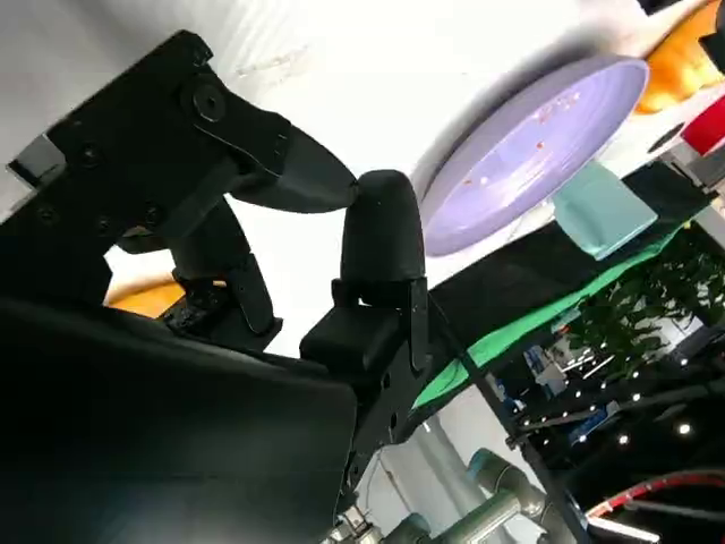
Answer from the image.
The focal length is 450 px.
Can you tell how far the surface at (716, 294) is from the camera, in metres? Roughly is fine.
approx. 3.7 metres
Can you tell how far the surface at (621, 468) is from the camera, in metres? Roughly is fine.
approx. 4.5 metres
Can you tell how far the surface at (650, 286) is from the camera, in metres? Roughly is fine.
approx. 3.9 metres
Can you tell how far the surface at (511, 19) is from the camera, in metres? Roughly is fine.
approx. 0.2 metres
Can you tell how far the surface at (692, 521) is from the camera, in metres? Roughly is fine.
approx. 3.9 metres
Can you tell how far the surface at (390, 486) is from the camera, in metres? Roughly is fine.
approx. 1.7 metres
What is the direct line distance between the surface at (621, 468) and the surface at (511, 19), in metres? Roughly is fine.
approx. 5.4 metres
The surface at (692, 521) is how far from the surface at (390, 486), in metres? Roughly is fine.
approx. 3.9 metres
